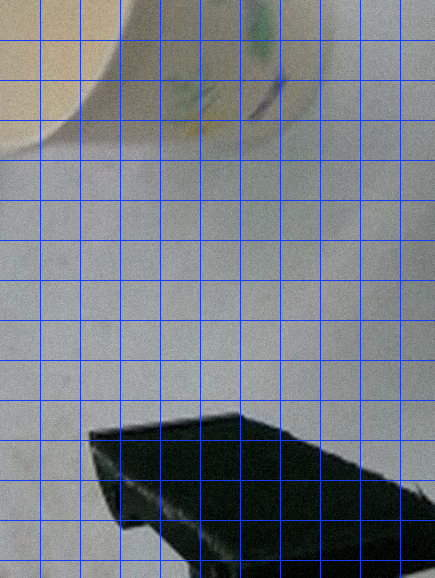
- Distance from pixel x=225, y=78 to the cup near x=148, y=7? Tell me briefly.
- 3.0cm or so.
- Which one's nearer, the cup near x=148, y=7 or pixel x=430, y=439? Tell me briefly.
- Going with the cup near x=148, y=7.
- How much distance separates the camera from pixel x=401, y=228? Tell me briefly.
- Around 17.3cm.
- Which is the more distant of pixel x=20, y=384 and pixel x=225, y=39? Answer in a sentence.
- It's pixel x=20, y=384.
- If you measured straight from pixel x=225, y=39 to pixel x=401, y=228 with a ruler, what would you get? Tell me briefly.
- Approximately 6.4cm.
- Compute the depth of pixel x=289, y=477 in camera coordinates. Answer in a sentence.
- I'd estimate 9.1cm.
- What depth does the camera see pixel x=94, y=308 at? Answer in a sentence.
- It's roughly 24.8cm from the lens.
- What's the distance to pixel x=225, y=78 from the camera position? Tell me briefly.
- Approximately 15.2cm.
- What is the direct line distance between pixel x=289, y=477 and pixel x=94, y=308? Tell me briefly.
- 16.7cm
